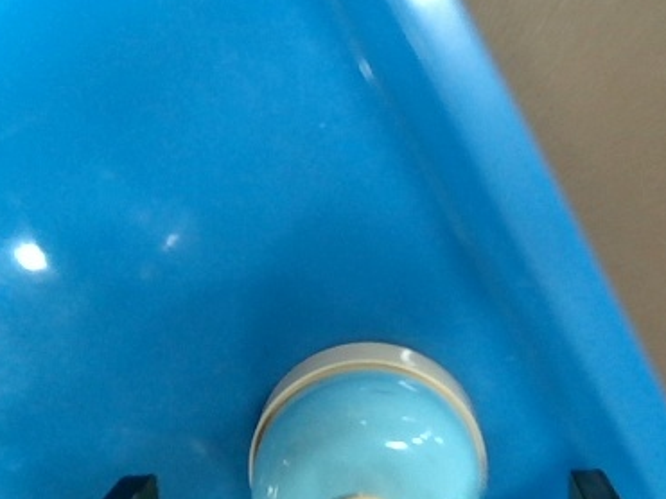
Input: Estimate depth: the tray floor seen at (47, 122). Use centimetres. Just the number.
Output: 19.2
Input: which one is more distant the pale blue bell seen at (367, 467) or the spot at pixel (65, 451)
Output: spot at pixel (65, 451)
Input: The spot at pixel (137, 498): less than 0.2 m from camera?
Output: Yes
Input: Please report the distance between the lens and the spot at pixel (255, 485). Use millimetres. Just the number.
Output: 180
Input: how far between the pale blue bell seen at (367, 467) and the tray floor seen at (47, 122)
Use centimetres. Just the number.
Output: 12.2
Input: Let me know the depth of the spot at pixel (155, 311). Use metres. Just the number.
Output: 0.201
